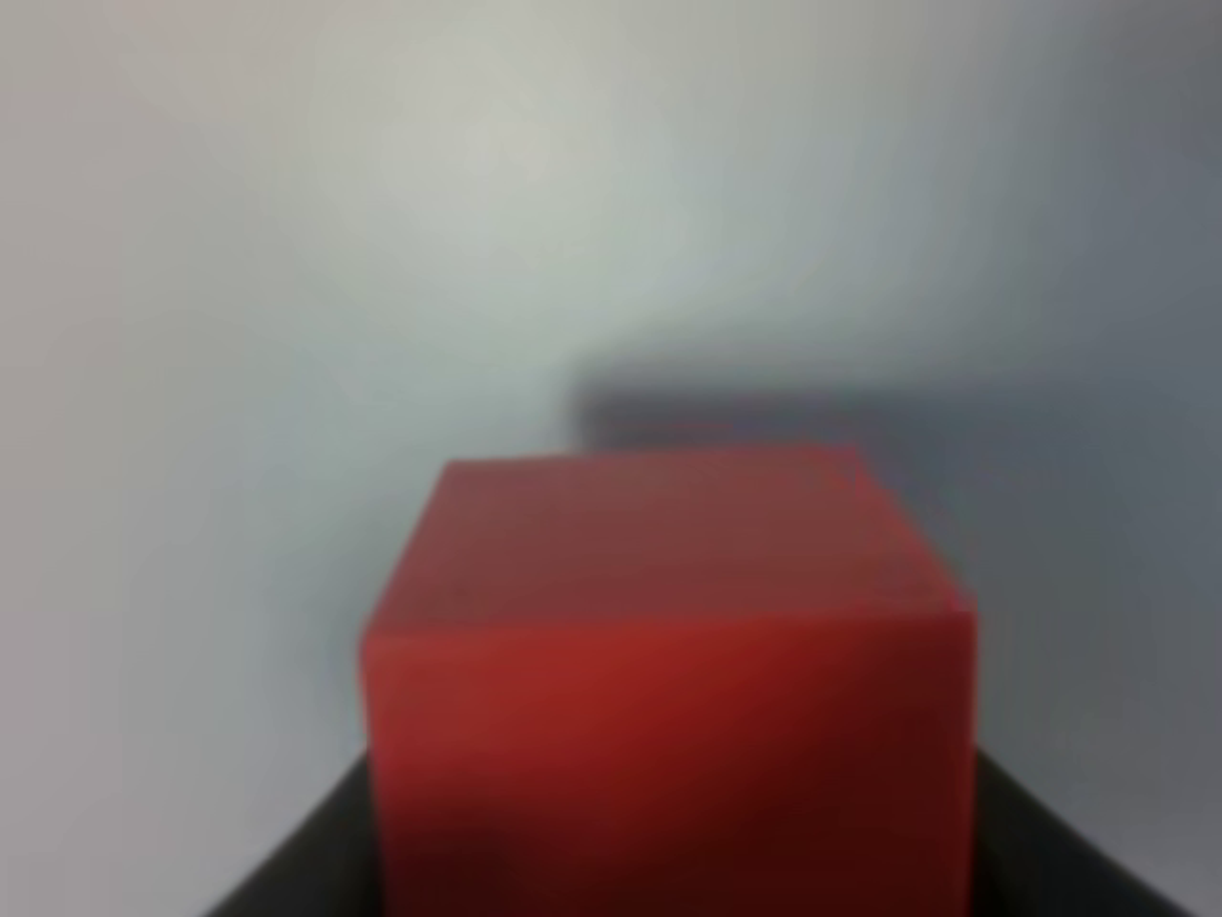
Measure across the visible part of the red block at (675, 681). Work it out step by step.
Actual span ≈ 4.7 cm
Edges: (363, 681), (974, 681)
Apparent span = 974 − 363 = 611 px
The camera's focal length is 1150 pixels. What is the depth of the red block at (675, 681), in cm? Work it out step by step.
Depth = focal length × actual span / apparent span = 1150 × 4.7 / 611 = 8.8 cm
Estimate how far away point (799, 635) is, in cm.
8.7
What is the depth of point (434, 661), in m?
0.088
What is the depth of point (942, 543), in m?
0.146
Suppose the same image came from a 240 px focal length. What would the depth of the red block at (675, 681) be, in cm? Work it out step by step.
Depth = focal length × actual span / apparent span = 240 × 4.7 / 611 = 1.8 cm
